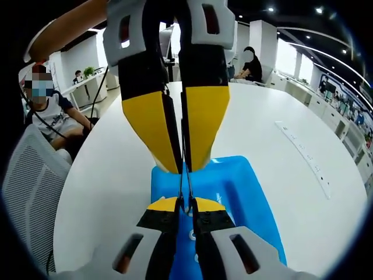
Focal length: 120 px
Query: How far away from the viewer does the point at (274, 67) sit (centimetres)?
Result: 292.9 cm
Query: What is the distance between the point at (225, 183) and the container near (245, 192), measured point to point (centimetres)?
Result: 3.9 cm
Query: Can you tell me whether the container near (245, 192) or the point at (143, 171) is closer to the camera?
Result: The container near (245, 192)
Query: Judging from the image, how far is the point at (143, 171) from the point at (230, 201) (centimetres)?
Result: 14.6 cm
